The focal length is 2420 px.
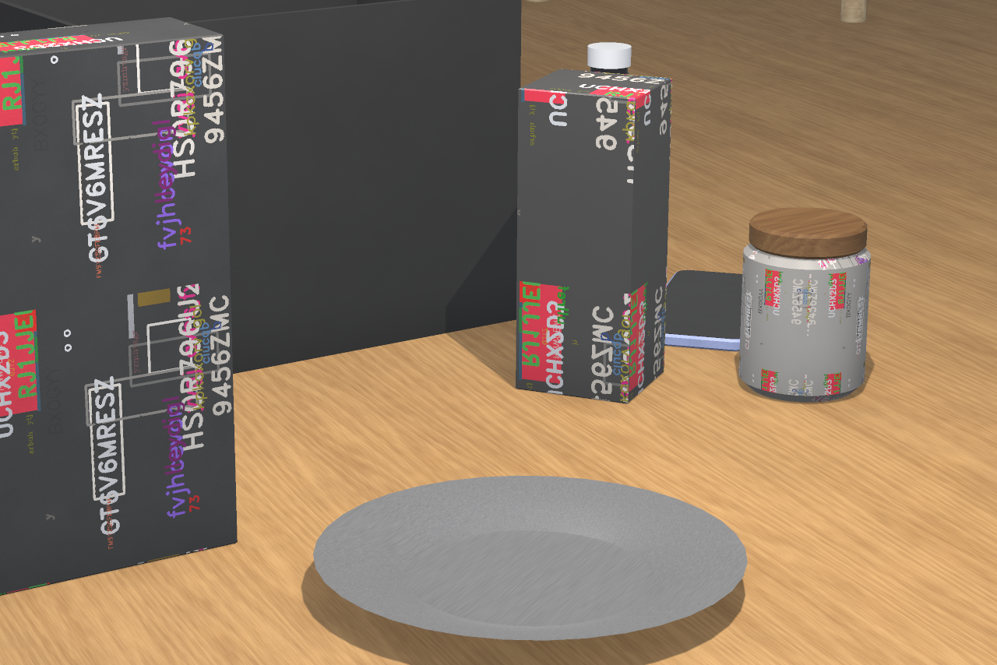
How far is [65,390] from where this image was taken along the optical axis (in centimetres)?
115.3

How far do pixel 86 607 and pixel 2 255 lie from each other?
173 mm

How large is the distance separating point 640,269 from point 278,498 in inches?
10.97

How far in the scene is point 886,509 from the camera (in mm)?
1279

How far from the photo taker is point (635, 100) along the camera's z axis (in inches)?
54.69

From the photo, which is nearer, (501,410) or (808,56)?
(501,410)

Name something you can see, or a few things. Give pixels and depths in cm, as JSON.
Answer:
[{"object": "plate", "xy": [530, 557], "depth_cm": 120.2}]

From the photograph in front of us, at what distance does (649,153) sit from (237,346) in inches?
11.12

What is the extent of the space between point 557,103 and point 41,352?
0.39 m

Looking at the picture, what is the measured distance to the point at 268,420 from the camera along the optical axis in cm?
141.1

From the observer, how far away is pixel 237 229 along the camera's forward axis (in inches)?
57.90

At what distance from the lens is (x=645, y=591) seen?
1162 mm

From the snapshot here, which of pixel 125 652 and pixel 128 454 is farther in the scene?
pixel 128 454

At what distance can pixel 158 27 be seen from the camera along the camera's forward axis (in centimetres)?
116.8

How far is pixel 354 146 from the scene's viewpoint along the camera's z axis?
1.50 meters

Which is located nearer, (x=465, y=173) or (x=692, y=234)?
(x=465, y=173)

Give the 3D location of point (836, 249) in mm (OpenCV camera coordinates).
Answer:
(199, -49, 1421)

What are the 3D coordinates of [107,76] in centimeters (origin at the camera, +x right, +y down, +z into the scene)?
(-18.1, -11.9, 112.5)
